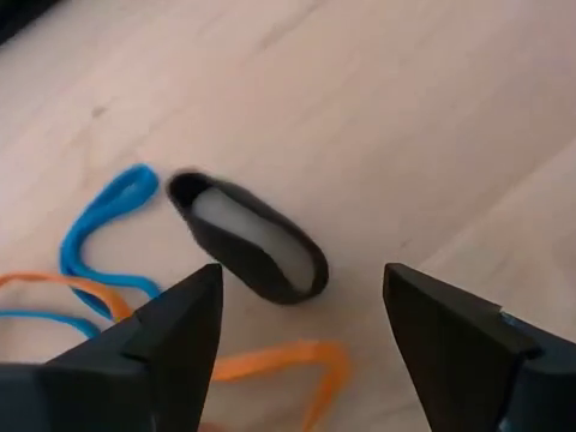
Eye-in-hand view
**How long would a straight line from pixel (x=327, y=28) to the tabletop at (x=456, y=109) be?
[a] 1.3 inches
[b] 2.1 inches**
[b]

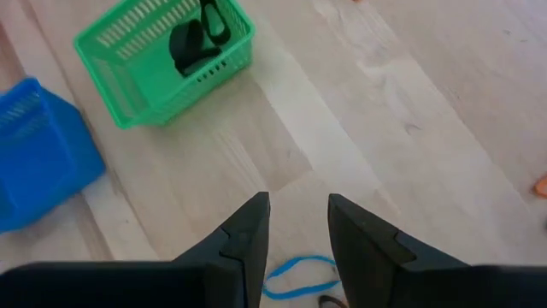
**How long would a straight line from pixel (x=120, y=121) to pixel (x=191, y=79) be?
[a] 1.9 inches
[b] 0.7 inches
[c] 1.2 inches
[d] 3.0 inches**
[d]

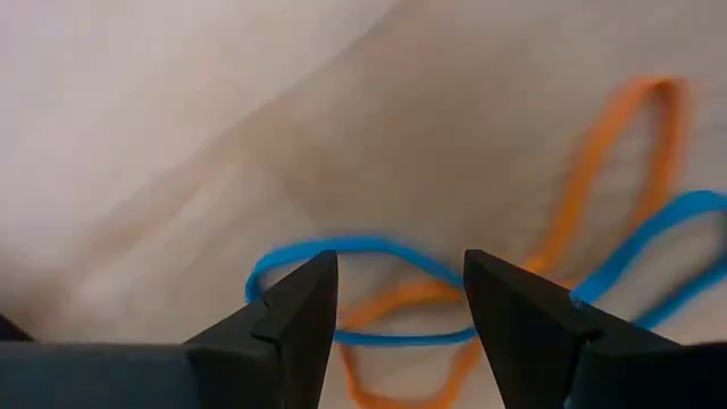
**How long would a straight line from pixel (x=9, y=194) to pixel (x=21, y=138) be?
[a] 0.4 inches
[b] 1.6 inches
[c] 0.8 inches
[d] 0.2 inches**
[c]

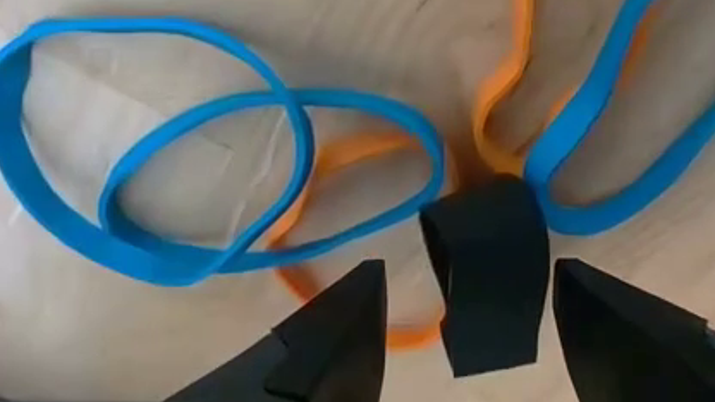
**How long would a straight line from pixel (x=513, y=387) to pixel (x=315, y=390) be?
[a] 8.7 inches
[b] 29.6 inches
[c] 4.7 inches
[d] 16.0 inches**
[c]

